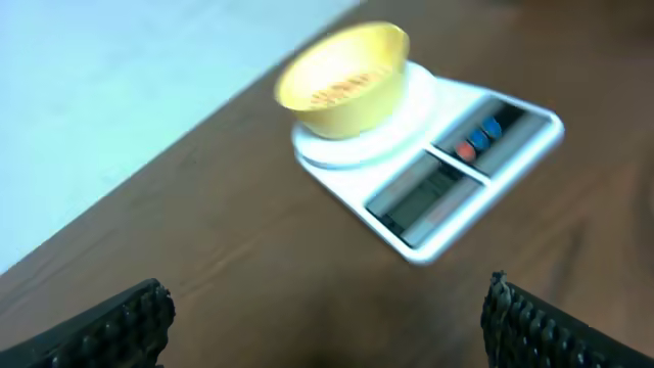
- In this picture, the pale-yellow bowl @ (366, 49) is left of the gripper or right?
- Right.
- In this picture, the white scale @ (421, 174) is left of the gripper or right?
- Right.
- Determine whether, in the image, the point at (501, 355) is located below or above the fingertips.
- Below.
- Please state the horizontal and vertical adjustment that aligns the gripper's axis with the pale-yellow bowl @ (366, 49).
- Right 3.5 cm, up 4.9 cm.
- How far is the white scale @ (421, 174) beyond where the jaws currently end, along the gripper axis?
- 15.6 cm.
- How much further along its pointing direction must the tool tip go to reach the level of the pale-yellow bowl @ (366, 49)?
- 27.0 cm.
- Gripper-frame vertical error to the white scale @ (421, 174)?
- Down 3.0 cm.
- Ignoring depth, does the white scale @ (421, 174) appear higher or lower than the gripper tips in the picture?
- Higher.
